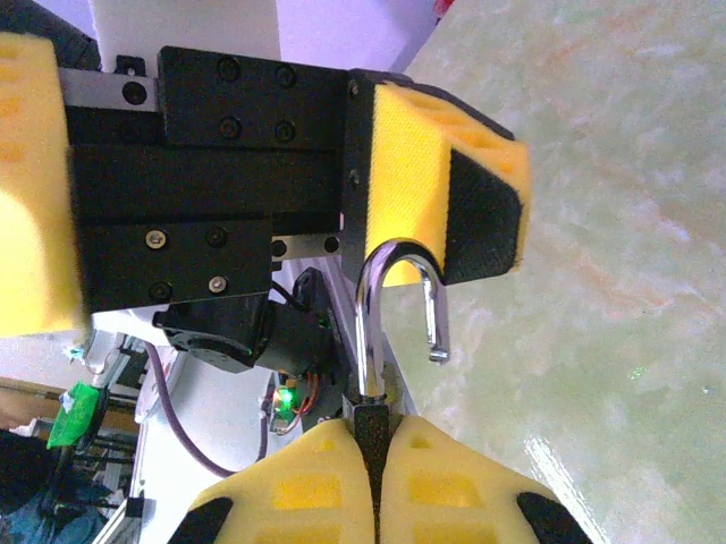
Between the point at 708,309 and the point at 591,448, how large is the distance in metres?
0.084

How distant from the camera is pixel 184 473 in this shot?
60.8 cm

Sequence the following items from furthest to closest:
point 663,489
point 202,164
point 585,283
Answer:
point 585,283
point 663,489
point 202,164

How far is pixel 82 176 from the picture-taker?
0.354ft

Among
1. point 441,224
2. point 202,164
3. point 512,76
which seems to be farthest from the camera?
point 512,76

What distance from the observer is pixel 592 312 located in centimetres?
23.9

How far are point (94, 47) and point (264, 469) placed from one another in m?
0.181

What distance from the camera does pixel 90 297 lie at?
11.4cm

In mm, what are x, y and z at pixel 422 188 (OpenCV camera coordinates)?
(13, -20, 103)

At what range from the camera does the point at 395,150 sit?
112 millimetres

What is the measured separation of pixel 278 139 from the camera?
0.424ft

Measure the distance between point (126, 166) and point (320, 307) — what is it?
13.87 inches

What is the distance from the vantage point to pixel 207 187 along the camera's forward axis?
0.124 meters

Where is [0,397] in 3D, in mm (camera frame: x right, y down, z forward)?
(-2229, 759, 2665)

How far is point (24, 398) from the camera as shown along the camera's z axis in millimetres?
2739

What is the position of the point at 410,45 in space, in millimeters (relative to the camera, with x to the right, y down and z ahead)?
(60, -310, 598)

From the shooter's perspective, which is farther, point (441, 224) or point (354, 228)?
point (354, 228)

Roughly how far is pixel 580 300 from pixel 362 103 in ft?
0.603

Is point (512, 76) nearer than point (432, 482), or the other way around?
point (432, 482)

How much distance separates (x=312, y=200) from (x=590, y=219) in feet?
0.630

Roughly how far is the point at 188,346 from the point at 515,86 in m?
0.338

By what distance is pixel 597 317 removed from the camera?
23.6 centimetres

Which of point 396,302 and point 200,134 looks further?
point 396,302
